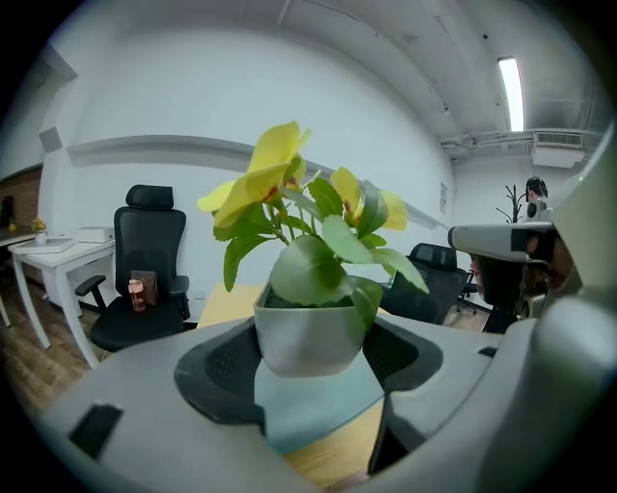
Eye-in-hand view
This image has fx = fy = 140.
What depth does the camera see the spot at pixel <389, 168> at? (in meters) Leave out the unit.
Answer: 1.429
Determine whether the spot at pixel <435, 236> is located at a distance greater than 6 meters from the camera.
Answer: No
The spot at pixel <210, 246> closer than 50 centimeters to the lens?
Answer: No
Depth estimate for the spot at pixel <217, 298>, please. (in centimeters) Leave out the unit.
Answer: 41.7
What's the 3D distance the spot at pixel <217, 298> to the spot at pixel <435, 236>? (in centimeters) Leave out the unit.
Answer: 366.4
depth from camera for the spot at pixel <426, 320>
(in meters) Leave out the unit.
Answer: 0.750
